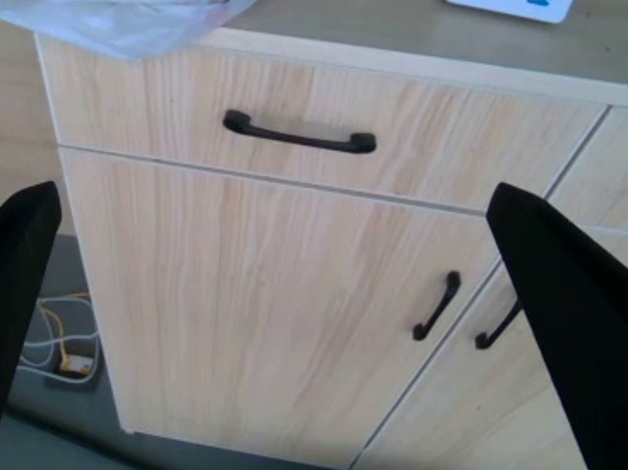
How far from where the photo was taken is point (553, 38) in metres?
0.460

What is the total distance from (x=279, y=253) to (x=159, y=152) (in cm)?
16.9

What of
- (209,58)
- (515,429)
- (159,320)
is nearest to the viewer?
(209,58)

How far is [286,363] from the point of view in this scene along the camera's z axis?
782 millimetres

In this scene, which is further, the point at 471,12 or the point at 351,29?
the point at 471,12

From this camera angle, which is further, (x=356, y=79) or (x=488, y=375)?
(x=488, y=375)

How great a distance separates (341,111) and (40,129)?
33.14 inches

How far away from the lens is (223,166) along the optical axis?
50.7 centimetres

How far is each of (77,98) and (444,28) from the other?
29.9 centimetres

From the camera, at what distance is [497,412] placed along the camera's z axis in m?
0.835

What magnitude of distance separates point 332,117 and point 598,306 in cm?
37.6

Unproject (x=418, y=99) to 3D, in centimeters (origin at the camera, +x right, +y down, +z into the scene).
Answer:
(7.7, -10.2, 44.5)

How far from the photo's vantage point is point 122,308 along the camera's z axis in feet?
2.318

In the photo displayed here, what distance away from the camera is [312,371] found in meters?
0.792

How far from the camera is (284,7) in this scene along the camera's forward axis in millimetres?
431

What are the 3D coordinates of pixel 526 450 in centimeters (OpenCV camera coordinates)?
(31.8, 32.9, 93.0)

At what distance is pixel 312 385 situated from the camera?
0.825m

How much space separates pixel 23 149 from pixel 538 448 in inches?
42.56

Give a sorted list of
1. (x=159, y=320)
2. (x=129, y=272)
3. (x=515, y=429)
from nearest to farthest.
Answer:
(x=129, y=272)
(x=159, y=320)
(x=515, y=429)

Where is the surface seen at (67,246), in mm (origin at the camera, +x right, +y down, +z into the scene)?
(-587, 30, 1298)

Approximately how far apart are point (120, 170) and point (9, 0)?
0.206 meters

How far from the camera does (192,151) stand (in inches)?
19.54

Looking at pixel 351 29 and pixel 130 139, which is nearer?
pixel 351 29
